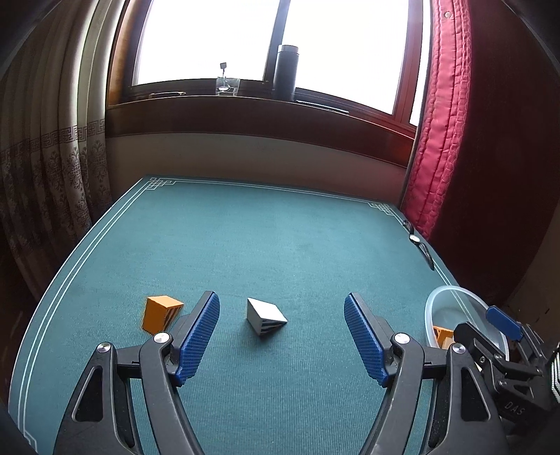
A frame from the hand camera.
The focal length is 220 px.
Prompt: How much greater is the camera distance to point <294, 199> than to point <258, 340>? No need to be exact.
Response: 0.31 m.

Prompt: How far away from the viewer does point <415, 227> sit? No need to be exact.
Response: 0.54 m.

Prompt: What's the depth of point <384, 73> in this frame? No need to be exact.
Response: 0.58 m.

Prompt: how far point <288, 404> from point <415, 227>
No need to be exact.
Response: 0.57 m.

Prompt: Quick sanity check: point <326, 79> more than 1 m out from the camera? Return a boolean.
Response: False

